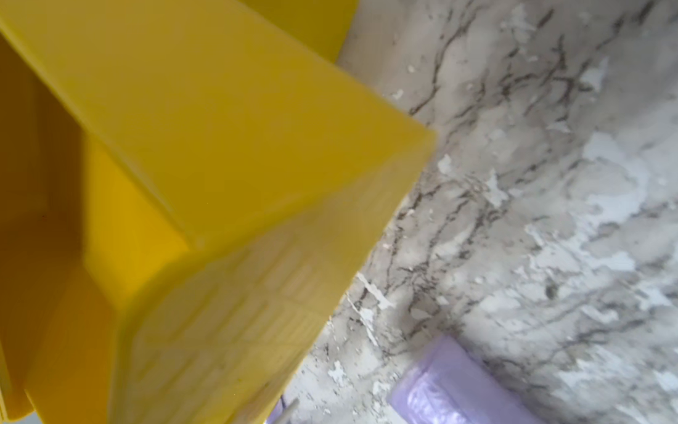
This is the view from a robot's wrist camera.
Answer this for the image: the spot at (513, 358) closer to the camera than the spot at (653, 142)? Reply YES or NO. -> NO
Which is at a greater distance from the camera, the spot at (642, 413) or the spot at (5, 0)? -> spot at (642, 413)
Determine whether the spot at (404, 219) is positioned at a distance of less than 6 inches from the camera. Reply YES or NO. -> NO
